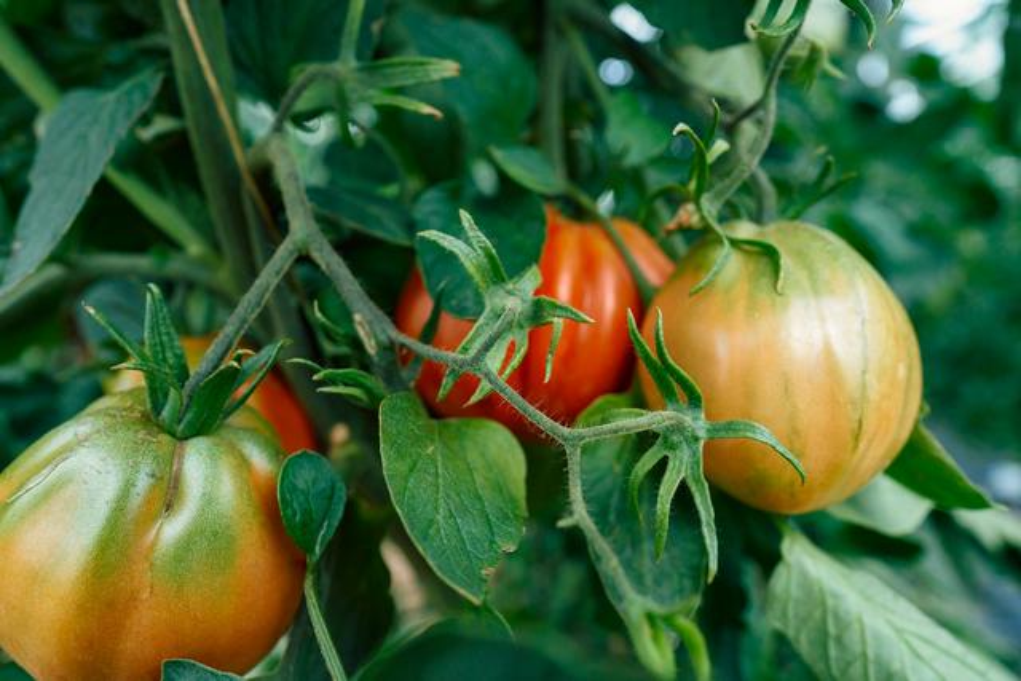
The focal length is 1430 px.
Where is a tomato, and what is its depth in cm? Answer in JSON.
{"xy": [795, 366], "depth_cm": 38.3}
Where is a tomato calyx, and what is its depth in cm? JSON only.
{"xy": [688, 444], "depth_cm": 34.0}
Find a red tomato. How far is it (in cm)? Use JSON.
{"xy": [578, 348], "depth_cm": 43.0}
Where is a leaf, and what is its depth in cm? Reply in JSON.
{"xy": [453, 490], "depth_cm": 35.9}
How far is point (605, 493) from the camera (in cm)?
40.9
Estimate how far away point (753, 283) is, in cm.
39.4
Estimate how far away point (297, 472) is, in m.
0.36
